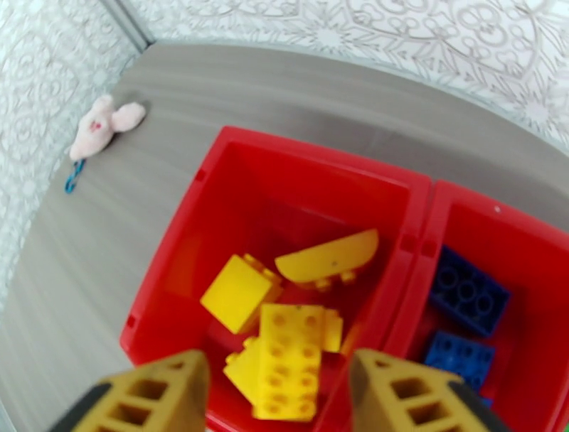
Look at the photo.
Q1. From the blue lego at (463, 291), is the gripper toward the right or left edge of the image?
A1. left

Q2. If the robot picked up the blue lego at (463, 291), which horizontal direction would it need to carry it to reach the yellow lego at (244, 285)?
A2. left

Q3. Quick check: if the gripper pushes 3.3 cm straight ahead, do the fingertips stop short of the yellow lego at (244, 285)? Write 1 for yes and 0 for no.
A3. 1

